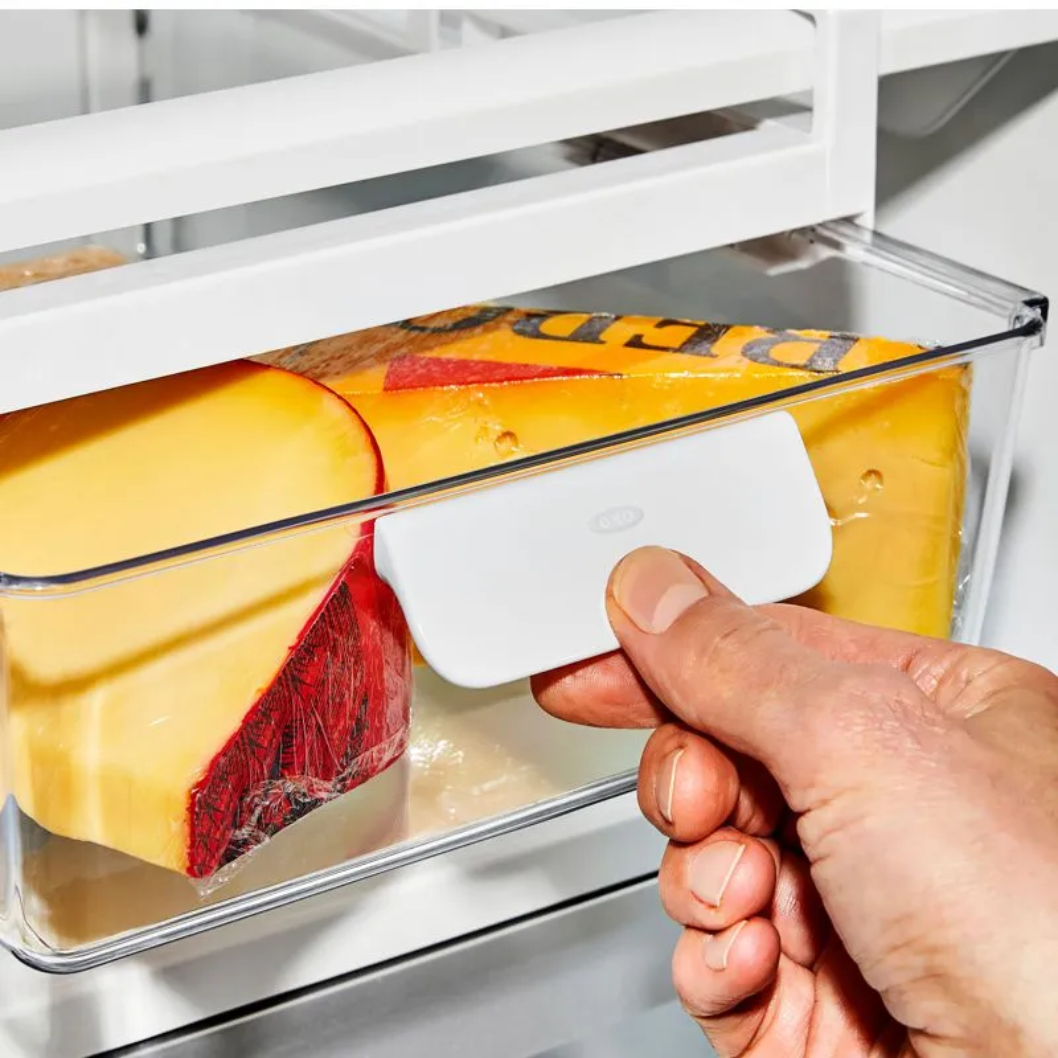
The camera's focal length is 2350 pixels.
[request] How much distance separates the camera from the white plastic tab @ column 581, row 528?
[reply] 53.7 cm
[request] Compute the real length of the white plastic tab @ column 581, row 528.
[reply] 9.8 cm
